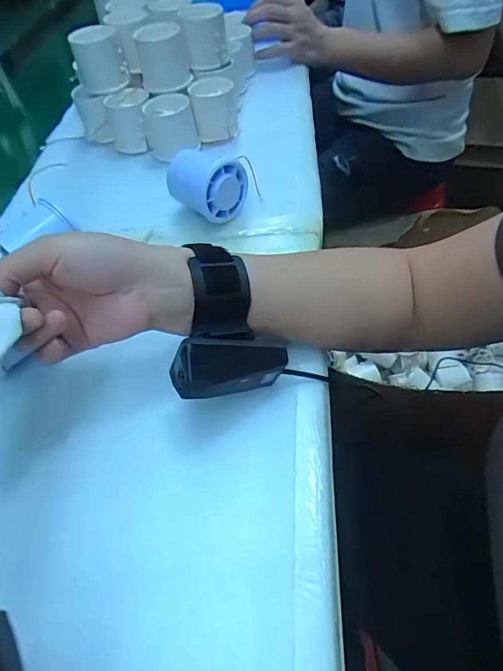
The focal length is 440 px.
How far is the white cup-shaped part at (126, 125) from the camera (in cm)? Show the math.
Opposite edges: (126, 88), (126, 154)
Real span: about 7.6 cm
Apparent span = 154 - 88 = 66 px
Depth = focal length * real span / apparent span = 440 * 7.6 / 66 = 50.7 cm
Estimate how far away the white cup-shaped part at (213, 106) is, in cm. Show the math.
Opposite edges: (208, 77), (221, 141)
Real span: about 7.7 cm
Apparent span = sqrt((221 - 208)^2 + (141 - 77)^2) = 65 px
Depth = focal length * real span / apparent span = 440 * 7.7 / 65 = 52.1 cm
